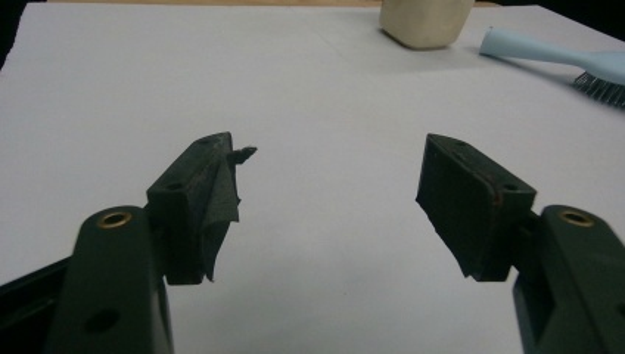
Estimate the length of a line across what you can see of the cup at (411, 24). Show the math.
Physical size: about 9.4 cm
Endpoints: (381, 24), (463, 24)
Size in the image = 463 - 381 = 82 px
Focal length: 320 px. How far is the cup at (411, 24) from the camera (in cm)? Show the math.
Distance = focal length * physical size / size in the image = 320 * 9.4 / 82 = 36.7 cm
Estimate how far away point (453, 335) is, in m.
0.138
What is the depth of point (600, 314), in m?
0.050
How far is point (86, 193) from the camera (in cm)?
16.5
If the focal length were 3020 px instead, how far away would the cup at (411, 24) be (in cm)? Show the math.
Distance = focal length * physical size / size in the image = 3020 * 9.4 / 82 = 346.2 cm
